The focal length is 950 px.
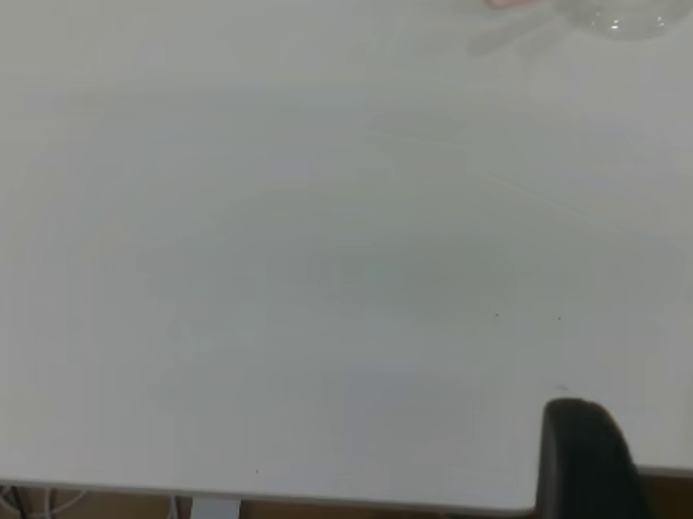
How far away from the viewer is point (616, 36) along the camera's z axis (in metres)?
0.550

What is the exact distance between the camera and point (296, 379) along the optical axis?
47.2 centimetres

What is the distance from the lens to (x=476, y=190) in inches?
20.17

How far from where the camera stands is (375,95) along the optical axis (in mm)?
538

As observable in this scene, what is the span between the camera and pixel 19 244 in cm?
50.5

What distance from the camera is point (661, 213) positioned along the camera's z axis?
1.654 feet

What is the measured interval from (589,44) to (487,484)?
0.262m

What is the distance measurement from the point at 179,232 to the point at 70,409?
0.105 metres

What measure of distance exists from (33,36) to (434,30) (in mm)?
232

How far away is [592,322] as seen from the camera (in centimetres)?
48.0

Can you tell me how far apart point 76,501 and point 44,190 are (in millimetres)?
638

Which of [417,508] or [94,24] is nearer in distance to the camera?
[417,508]

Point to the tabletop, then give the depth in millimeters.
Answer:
[257, 254], 500 millimeters

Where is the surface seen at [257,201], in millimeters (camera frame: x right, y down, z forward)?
(-48, -31, 512)

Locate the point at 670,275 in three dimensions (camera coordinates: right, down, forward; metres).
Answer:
(0.168, 0.008, 0.489)

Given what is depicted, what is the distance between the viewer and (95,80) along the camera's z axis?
1.788 feet

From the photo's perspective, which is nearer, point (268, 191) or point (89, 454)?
point (89, 454)

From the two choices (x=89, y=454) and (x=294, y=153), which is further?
(x=294, y=153)
